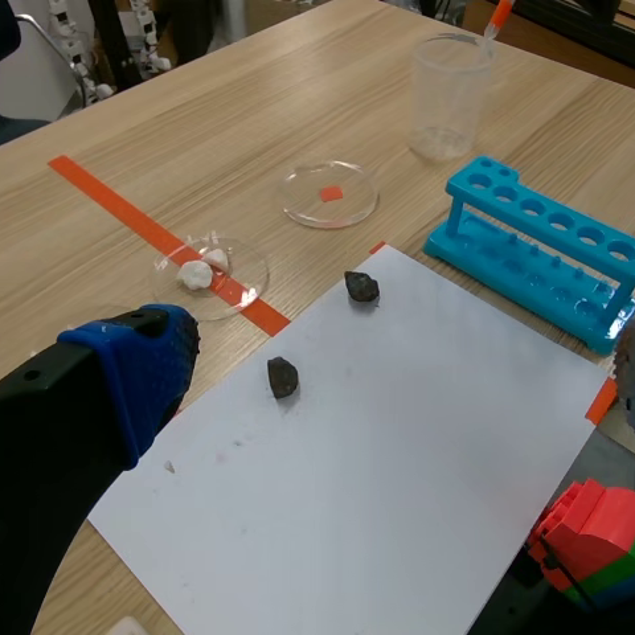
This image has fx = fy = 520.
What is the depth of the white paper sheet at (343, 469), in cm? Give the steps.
True size ≈ 21.1 cm
Endpoints: (213, 388), (504, 570)
Size in pixels = √((504 - 213)² + (570 - 388)²) = 343 px
Depth = focal length · true size / size in pixels = 520 · 21.1 / 343 = 32.0 cm
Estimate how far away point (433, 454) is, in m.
0.327
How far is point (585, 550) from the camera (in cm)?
27.1
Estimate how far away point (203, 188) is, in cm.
48.9
